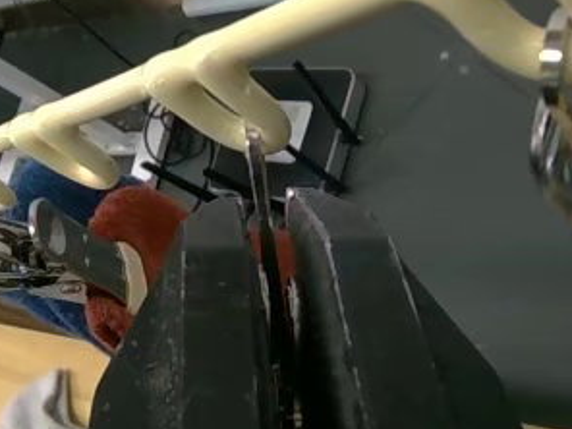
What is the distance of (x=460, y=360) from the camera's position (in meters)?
0.07

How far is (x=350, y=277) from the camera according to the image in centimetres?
7.6

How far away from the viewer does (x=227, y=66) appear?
9.7cm

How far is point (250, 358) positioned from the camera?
0.07 meters

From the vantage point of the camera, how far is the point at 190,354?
6.6cm

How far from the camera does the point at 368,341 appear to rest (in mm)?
69

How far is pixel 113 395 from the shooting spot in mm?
68

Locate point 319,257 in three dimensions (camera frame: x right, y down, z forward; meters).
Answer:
(0.003, 0.004, 0.081)

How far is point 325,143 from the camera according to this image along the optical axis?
1.17 metres

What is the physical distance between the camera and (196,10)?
149.4cm
